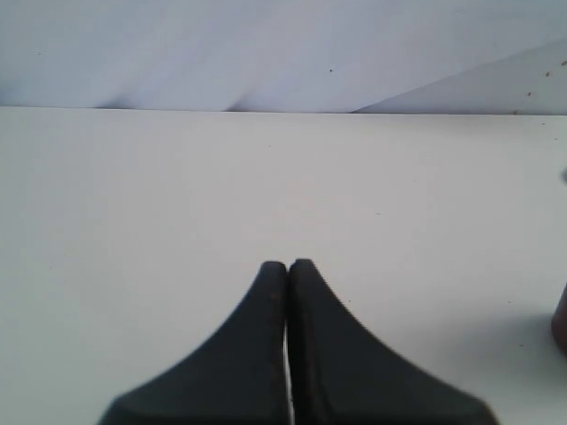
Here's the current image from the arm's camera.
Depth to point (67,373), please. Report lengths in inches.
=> The depth is 12.6 inches.
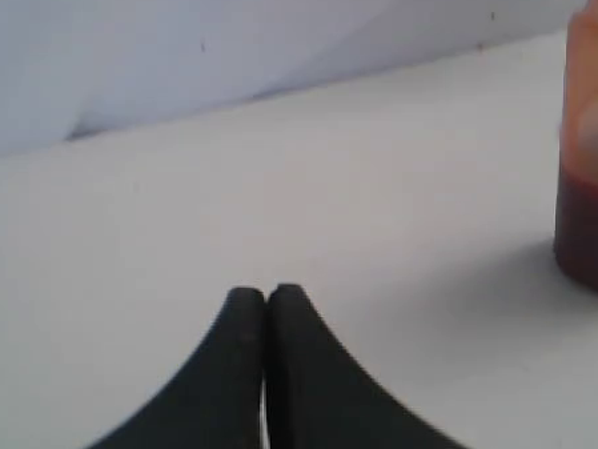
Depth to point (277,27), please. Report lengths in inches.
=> The depth is 23.9 inches.
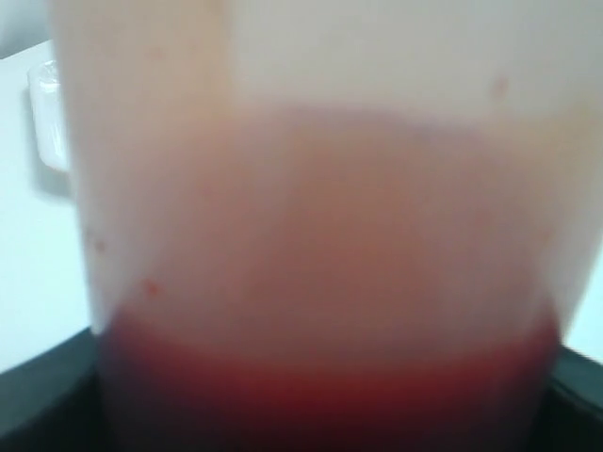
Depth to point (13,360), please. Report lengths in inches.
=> The depth is 6.0 inches.
